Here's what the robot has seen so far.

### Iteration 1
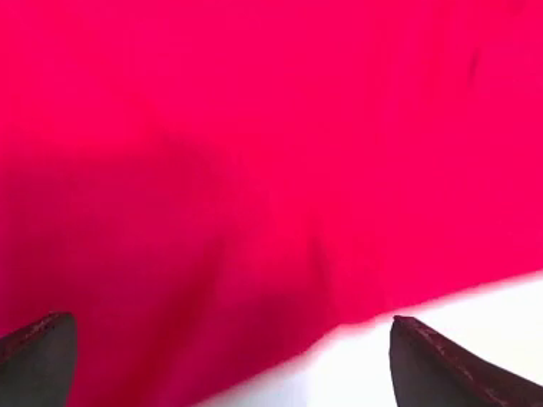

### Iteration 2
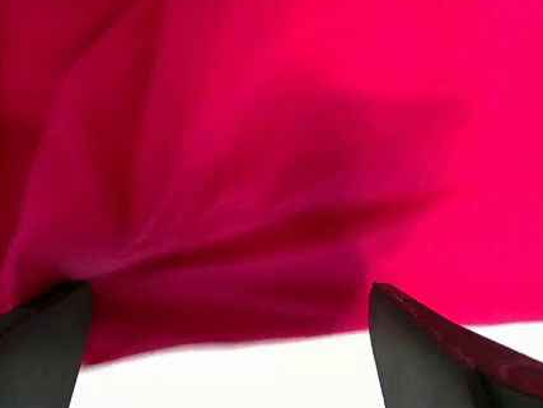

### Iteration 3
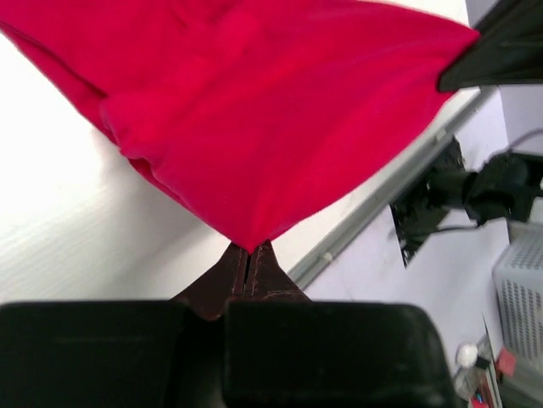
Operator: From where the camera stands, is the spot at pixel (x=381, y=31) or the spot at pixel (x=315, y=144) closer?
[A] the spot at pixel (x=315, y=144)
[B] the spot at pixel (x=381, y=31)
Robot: A
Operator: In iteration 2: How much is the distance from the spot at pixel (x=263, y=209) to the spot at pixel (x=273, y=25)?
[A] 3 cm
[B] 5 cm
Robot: B
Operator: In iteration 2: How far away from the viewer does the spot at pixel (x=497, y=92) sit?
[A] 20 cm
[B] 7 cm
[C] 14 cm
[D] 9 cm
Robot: C
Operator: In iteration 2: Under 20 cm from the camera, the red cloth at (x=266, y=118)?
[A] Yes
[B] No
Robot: A
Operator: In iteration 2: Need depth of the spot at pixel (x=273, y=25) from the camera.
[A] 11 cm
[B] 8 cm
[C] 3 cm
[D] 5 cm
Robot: A
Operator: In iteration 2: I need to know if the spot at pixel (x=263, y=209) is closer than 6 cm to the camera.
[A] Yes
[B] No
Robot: B
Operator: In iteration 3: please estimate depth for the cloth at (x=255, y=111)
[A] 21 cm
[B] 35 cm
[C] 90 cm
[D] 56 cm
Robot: A
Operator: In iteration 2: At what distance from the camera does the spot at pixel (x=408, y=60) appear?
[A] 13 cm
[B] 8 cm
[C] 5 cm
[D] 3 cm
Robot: A
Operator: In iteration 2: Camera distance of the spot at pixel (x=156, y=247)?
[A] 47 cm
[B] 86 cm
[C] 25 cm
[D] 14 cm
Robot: D
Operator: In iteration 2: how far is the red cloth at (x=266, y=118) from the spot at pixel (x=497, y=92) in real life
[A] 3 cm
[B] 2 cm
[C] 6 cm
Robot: C
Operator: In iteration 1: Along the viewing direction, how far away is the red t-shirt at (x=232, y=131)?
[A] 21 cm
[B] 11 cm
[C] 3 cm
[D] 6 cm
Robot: A
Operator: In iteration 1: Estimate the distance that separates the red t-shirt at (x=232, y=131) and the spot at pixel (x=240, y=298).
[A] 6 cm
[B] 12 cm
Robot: A
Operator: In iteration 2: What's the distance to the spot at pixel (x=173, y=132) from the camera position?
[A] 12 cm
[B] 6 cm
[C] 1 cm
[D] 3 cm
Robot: A
